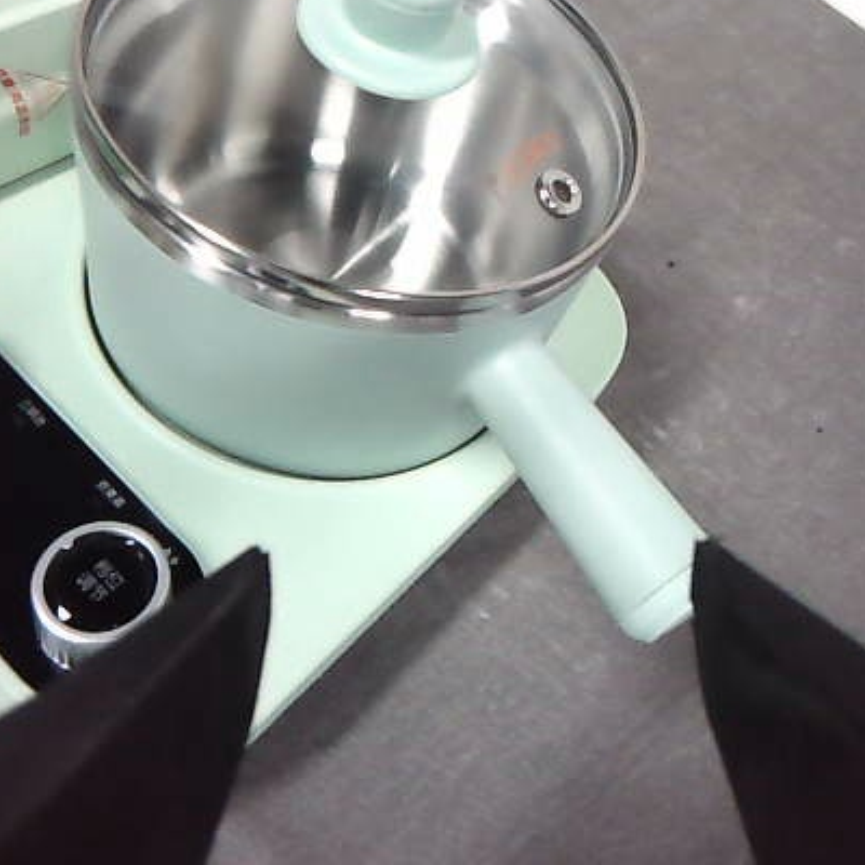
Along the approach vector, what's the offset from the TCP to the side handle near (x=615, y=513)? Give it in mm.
107
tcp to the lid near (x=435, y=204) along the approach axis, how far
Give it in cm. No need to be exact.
15
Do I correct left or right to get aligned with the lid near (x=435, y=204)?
left
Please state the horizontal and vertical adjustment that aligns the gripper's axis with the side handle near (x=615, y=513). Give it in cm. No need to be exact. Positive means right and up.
3, -6
